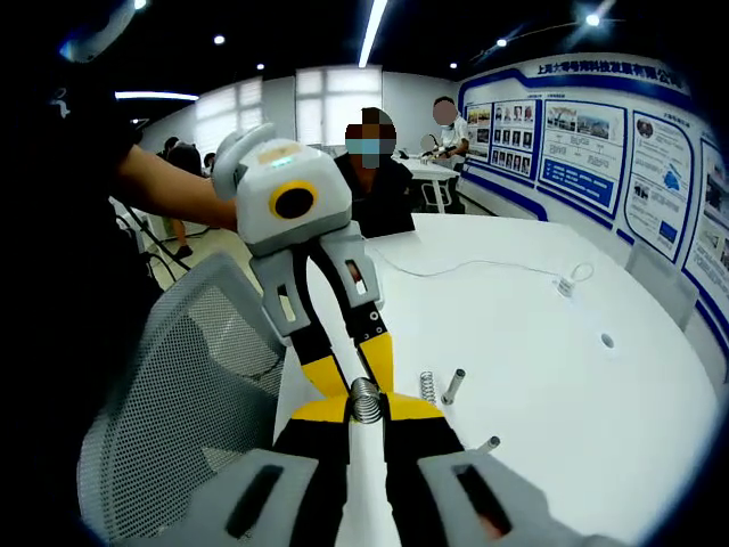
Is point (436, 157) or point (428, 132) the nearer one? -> point (436, 157)
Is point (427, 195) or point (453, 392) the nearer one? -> point (453, 392)
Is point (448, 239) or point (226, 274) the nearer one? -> point (226, 274)
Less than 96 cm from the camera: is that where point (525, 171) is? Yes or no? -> no
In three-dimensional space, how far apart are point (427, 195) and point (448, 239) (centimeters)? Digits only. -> 187
